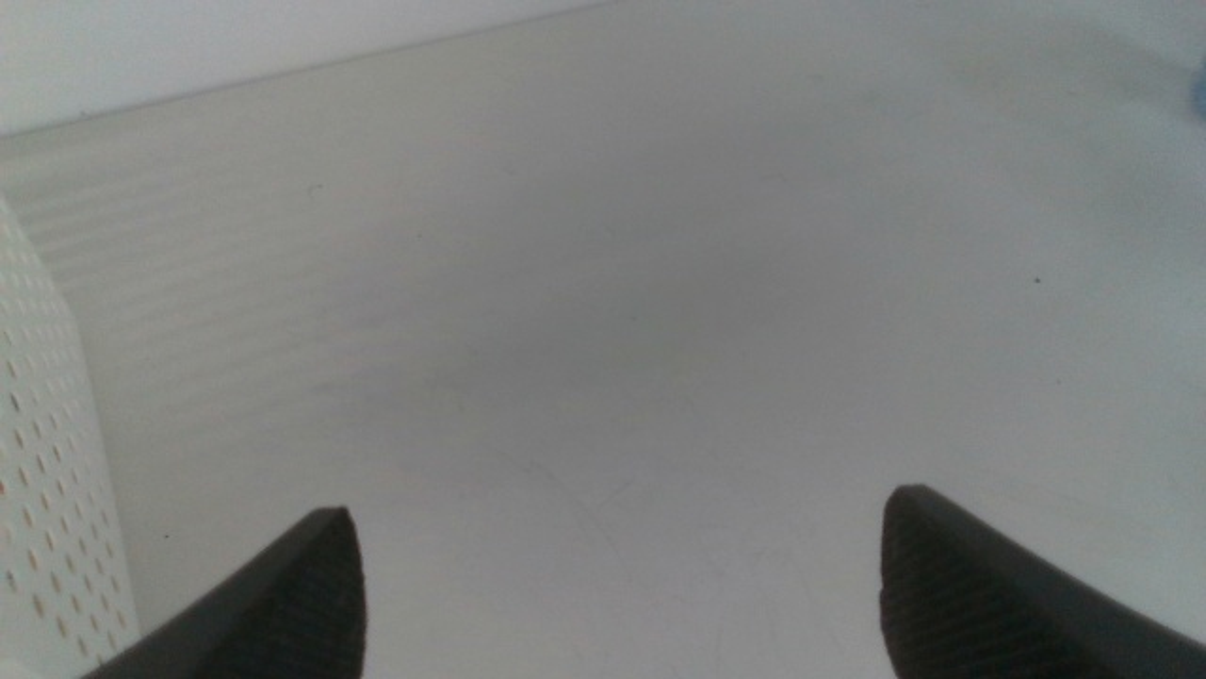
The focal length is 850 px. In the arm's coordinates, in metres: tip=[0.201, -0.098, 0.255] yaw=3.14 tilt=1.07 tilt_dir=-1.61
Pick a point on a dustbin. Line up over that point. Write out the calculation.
Dustbin: pixel (48, 510)
Going straight down, the gripper lands: below the picture
Offset right in the picture ≈ -0.180 m
Offset up in the picture ≈ 0.091 m
Picture right, in the arm's axes = (cos(yaw), sin(yaw)) = (cos(3.14), sin(3.14)) = (-1.000, 0.002)
Picture up, in the arm's axes = (-sin(yaw), cos(yaw)) = (-0.002, -1.000)
Move = offset right × picture right + offset up × picture up = -0.180 × (-1.000, 0.002) + 0.091 × (-0.002, -1.000) = (0.180, -0.091) m
New position = tip + move = (0.201, -0.098) + (0.180, -0.091) = (0.381, -0.189) m
Distance to move = √(0.180² + (-0.091)²) = 0.202 m
Lined up before moving (within 0.02 m)? 0.202 ≥ 0.02, so no
